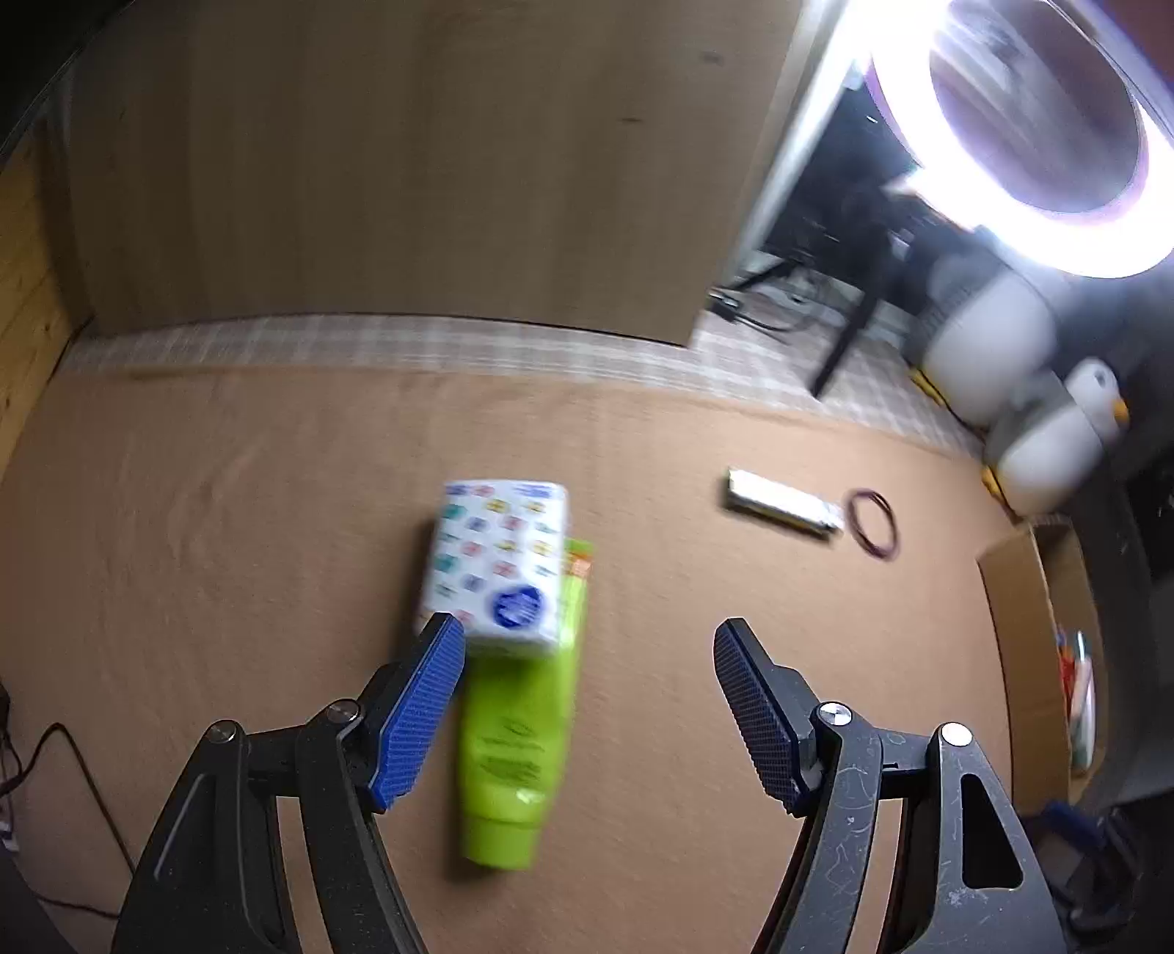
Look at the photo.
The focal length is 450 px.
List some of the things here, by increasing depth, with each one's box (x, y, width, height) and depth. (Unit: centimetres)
green tube: [459, 539, 133, 331], 17.0 cm
white patterned box: [420, 479, 148, 176], 17.7 cm
black tripod: [708, 186, 250, 213], 25.8 cm

